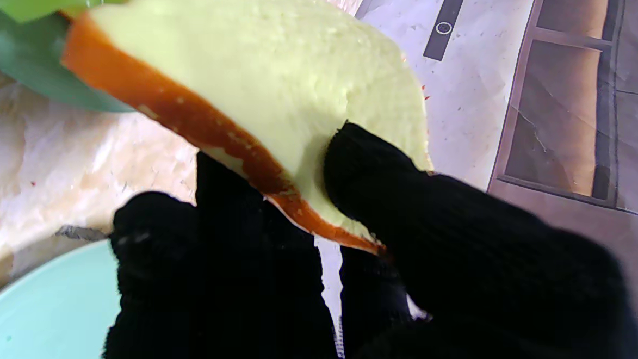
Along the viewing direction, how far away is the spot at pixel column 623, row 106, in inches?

Close to 18.9 in.

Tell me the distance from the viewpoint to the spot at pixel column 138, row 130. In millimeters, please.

It's 202 mm away.

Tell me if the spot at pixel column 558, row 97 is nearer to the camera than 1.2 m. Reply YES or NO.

YES

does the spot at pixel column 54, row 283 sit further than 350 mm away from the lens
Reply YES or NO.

NO

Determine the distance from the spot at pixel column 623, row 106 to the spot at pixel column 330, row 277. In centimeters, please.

They're about 54.8 cm apart.

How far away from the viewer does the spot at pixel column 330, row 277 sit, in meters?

0.452 m from the camera.

